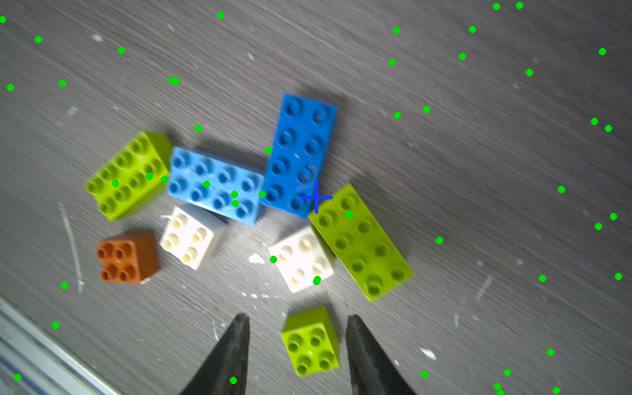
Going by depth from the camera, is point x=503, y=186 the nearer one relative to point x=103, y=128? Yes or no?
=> Yes.
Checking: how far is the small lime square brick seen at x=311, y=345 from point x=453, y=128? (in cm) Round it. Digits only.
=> 15
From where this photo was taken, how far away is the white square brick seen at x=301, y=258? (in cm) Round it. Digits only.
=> 14
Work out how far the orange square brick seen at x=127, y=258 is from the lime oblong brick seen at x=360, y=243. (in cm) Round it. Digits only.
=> 17
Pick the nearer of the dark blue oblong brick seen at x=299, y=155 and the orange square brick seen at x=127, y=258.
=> dark blue oblong brick
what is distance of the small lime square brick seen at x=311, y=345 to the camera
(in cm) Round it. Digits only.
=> 14
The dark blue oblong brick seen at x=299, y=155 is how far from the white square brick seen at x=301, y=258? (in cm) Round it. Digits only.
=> 6
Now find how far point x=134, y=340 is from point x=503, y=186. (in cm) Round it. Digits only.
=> 31
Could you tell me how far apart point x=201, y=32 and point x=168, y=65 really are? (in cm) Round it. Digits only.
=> 3
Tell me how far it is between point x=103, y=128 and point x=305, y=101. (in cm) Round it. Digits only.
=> 17
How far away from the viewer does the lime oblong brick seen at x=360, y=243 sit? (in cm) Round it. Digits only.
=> 13
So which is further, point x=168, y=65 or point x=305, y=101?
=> point x=168, y=65
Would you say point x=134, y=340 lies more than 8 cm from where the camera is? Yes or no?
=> Yes.
